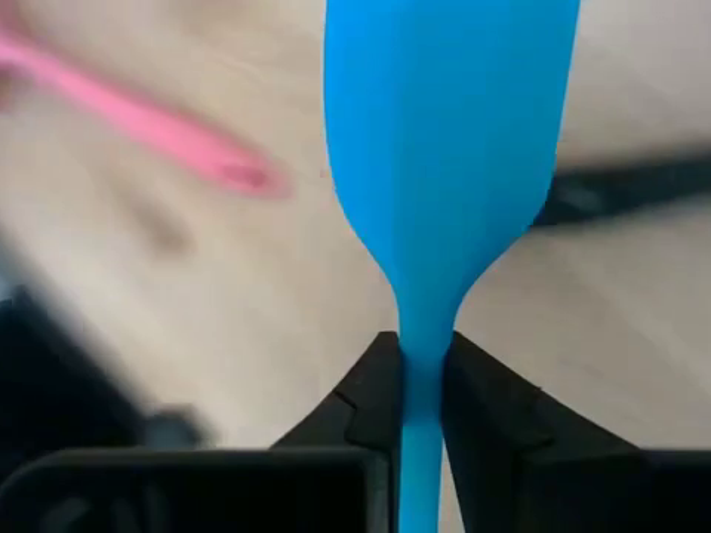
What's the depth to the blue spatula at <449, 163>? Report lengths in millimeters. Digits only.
81
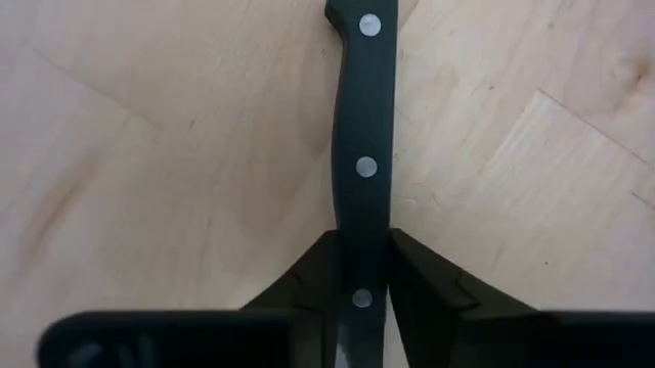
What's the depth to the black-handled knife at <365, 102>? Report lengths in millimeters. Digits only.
83
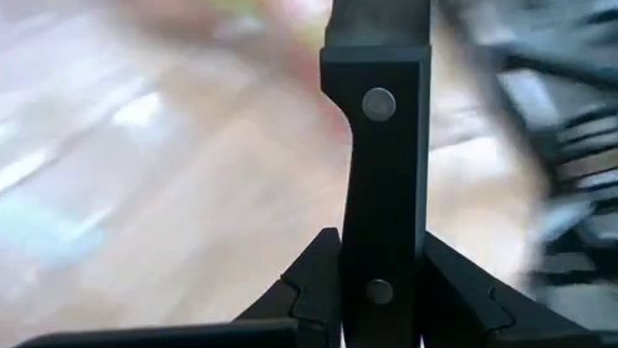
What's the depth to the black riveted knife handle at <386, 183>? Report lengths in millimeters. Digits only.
75
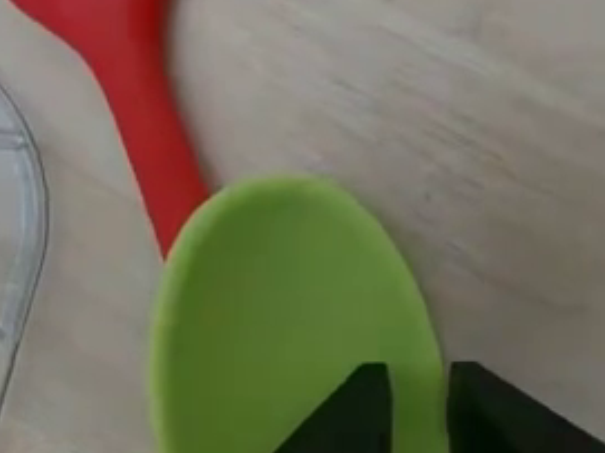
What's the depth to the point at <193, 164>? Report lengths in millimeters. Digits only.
126
